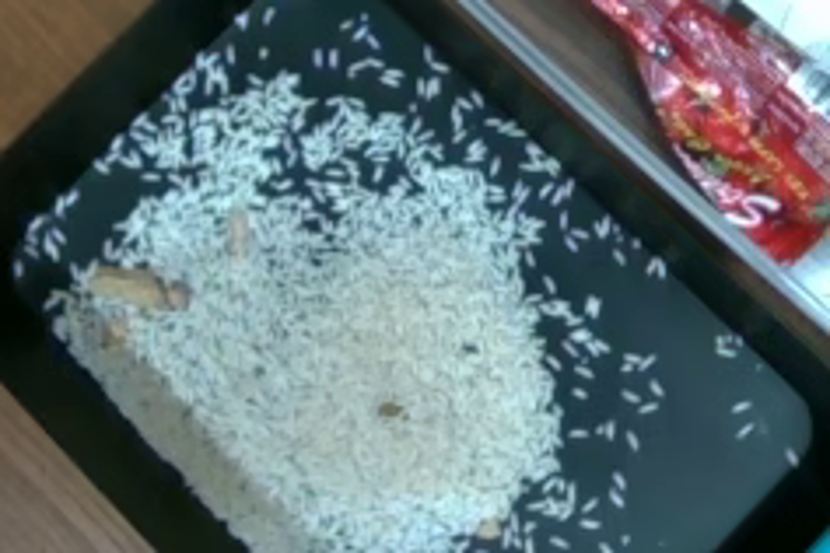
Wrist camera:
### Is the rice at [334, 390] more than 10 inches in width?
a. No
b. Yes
a

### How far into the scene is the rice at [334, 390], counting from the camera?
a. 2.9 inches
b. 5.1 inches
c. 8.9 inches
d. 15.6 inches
d

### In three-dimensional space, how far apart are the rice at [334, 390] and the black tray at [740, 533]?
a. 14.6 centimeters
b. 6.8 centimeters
a

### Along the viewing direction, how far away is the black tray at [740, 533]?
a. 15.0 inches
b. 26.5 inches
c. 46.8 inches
a

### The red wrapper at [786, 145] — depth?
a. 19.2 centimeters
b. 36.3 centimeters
b

